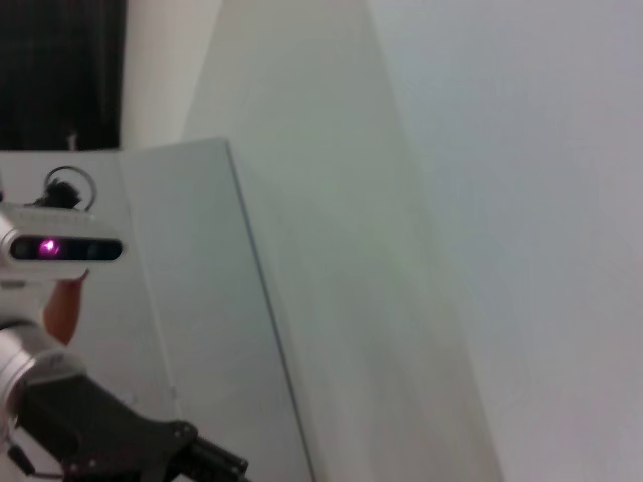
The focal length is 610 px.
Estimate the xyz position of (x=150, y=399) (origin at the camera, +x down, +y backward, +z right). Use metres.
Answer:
(0.330, -1.292, -0.376)

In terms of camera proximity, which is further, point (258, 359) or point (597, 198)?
point (258, 359)

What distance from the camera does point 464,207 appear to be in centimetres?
67.1

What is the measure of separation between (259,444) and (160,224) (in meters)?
0.53

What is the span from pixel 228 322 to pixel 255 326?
0.06m

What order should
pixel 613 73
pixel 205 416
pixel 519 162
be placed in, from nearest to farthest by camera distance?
pixel 613 73 → pixel 519 162 → pixel 205 416

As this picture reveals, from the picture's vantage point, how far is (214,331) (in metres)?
1.35

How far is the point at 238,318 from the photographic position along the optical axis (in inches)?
53.96

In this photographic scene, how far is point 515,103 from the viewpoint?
569mm

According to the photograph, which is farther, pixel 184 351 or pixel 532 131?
pixel 184 351

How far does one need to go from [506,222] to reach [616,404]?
192mm

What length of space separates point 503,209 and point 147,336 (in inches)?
36.89

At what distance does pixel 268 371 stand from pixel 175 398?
20.6 cm

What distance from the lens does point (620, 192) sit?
48.4 cm

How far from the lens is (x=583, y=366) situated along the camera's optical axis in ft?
1.81

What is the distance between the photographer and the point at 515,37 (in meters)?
0.56

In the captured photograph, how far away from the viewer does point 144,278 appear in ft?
4.42

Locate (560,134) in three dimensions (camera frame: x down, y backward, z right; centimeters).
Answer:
(-9.4, -52.7, 19.9)

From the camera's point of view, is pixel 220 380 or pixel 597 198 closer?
pixel 597 198

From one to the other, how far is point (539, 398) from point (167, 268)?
94.3cm

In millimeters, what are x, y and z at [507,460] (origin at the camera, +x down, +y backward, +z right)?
(240, -676, 198)

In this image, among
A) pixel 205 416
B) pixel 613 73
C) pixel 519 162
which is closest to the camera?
pixel 613 73

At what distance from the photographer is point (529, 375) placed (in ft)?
2.04
